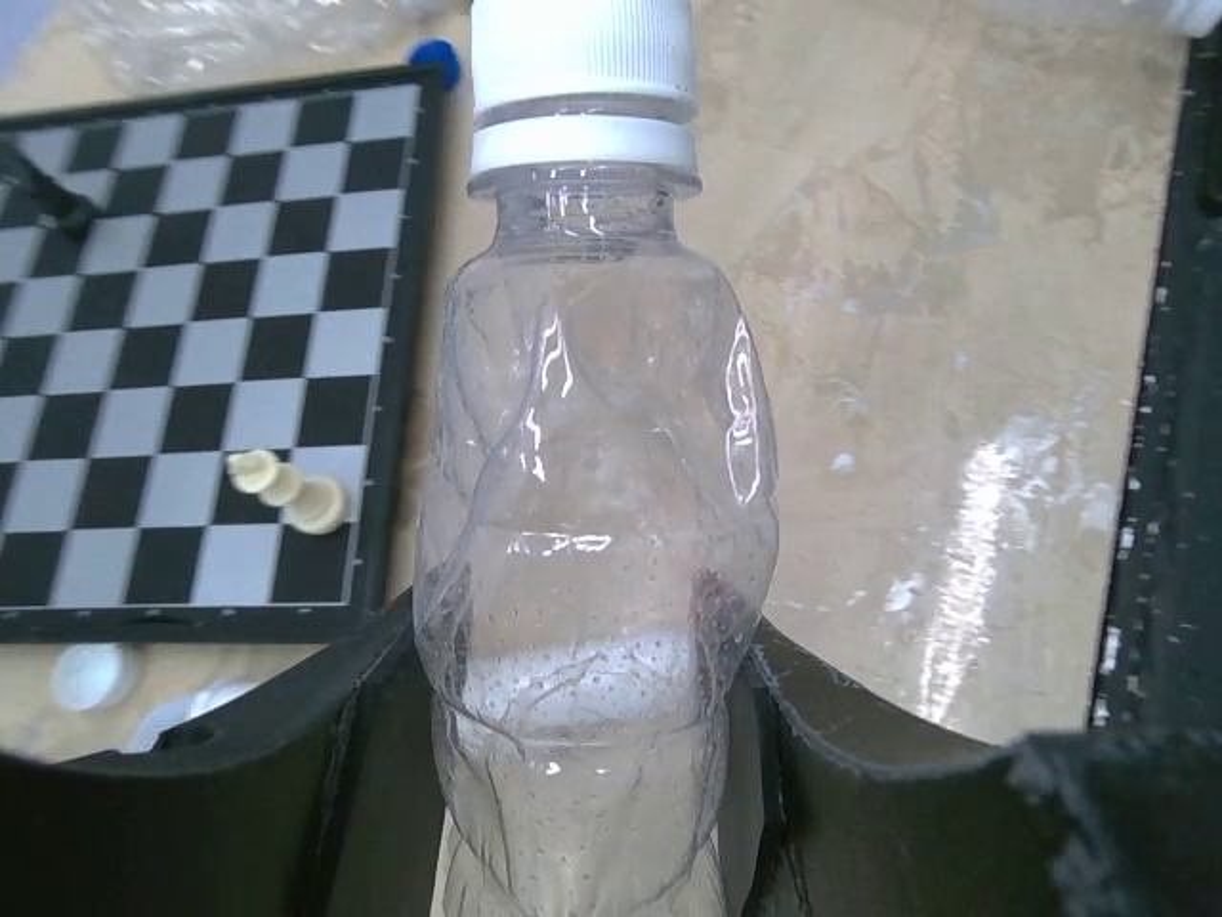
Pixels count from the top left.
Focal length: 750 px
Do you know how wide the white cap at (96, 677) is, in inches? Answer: 1.4 in
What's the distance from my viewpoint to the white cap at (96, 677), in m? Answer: 0.320 m
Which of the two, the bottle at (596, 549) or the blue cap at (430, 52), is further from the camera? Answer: the blue cap
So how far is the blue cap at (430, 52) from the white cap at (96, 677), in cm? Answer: 36.2 cm
